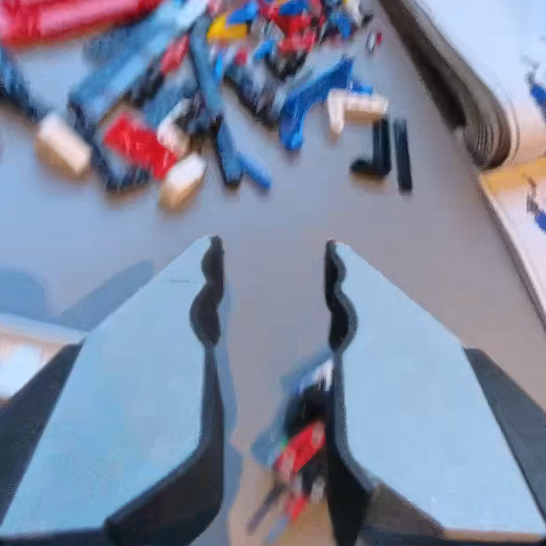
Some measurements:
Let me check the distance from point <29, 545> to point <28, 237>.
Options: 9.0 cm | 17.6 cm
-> 17.6 cm
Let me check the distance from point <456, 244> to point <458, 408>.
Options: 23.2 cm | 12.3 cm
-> 23.2 cm
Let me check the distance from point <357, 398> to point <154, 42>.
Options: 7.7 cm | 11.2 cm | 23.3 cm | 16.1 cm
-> 23.3 cm
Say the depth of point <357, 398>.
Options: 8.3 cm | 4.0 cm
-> 8.3 cm
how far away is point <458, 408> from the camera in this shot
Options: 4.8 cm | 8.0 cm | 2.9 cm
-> 8.0 cm
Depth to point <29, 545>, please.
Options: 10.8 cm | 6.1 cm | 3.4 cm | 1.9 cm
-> 6.1 cm
